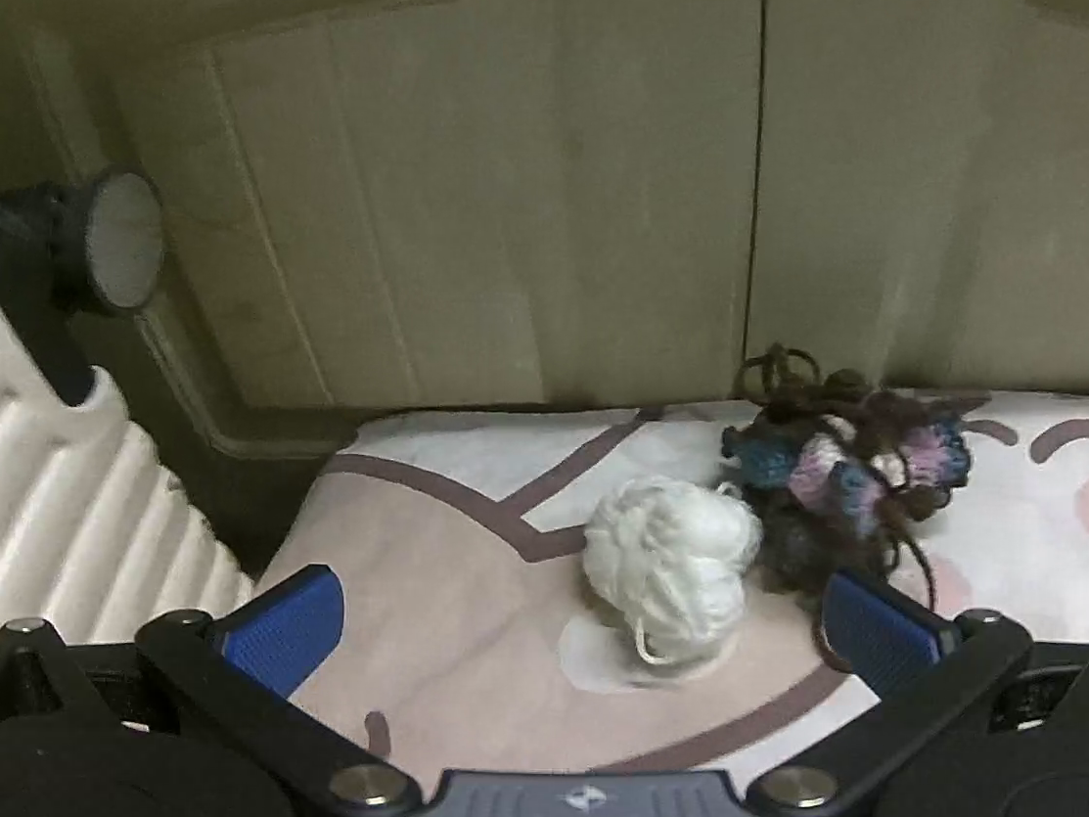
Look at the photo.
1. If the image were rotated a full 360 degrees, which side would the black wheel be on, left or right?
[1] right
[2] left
2
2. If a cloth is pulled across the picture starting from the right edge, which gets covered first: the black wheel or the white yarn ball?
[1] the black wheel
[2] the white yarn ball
2
